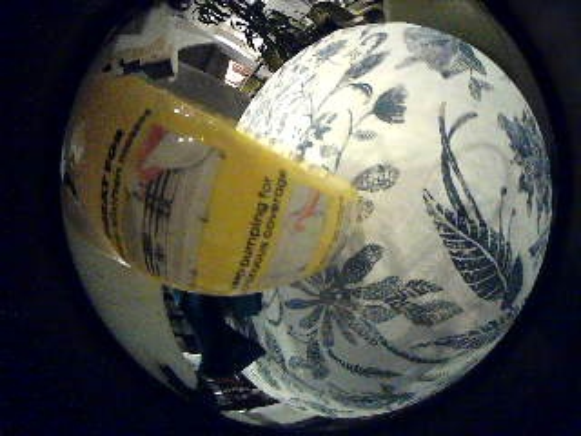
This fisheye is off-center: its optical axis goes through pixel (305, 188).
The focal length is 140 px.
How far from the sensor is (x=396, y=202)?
0.072 meters

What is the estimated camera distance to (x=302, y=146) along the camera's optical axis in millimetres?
151

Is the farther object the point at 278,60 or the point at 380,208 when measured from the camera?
the point at 278,60

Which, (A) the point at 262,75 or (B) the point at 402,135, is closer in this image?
(B) the point at 402,135

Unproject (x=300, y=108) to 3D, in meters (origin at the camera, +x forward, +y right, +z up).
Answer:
(0.181, -0.012, 0.106)

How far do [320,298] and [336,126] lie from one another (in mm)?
148

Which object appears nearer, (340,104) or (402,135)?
(402,135)

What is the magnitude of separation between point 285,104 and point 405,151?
0.217 meters

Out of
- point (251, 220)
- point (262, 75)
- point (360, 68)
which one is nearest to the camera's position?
point (251, 220)

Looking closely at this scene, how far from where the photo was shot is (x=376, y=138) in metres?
0.091

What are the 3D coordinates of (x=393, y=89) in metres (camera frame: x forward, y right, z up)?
(0.088, 0.070, 0.077)

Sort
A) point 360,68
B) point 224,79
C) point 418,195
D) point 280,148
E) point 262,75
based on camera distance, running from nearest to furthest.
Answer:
point 418,195
point 360,68
point 280,148
point 262,75
point 224,79

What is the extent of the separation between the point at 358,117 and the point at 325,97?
65 mm

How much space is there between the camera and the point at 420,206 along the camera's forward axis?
0.062 meters

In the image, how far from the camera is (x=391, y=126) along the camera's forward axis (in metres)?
0.085

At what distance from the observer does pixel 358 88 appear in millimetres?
115

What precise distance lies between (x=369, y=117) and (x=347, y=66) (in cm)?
10.1

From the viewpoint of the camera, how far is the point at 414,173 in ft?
0.222

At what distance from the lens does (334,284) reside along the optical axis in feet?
0.265

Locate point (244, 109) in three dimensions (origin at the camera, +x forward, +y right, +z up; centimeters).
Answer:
(141.5, -76.8, 85.7)

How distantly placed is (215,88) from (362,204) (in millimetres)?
1859

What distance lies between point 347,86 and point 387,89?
0.050 m

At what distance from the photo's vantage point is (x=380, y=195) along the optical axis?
0.080m
